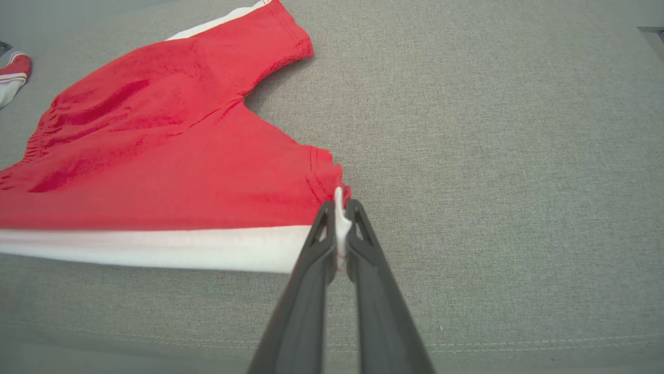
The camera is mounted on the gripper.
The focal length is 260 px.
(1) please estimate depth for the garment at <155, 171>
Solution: 23.6 cm
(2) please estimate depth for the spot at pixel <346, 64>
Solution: 28.8 cm
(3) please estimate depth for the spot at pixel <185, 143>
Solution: 24.6 cm
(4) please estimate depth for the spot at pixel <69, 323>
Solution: 24.1 cm
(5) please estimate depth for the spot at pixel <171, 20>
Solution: 37.4 cm
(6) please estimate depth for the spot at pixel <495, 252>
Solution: 21.0 cm
